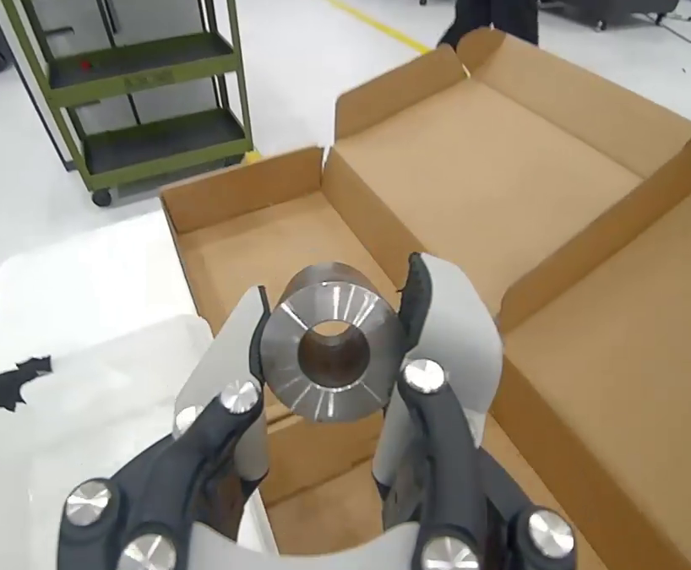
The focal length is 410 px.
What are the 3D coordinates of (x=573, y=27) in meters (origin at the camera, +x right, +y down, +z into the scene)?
(1.557, -1.768, 2.756)

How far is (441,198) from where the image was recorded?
41.6 centimetres

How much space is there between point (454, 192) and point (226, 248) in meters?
0.266

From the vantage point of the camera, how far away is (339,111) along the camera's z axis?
48.8 centimetres

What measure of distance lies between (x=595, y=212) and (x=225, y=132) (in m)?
1.484

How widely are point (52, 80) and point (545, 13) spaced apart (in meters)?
3.220

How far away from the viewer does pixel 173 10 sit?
4.520 feet

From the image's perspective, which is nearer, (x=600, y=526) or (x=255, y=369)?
(x=255, y=369)

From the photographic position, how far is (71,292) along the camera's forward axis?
0.440 metres

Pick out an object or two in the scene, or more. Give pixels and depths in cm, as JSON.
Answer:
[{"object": "steel bushing", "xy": [330, 365], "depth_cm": 11.2}]

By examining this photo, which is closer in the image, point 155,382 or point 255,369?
point 255,369

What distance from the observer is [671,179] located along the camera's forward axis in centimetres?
26.2

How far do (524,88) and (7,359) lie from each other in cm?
63.5

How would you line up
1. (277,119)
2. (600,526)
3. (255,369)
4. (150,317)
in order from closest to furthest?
(255,369)
(600,526)
(150,317)
(277,119)

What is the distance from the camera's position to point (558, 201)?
38.2 centimetres

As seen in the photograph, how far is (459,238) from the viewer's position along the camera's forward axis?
38.3 centimetres

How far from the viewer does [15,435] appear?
29.8cm

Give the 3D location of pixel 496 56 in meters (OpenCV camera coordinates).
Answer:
(0.184, -0.283, 0.500)
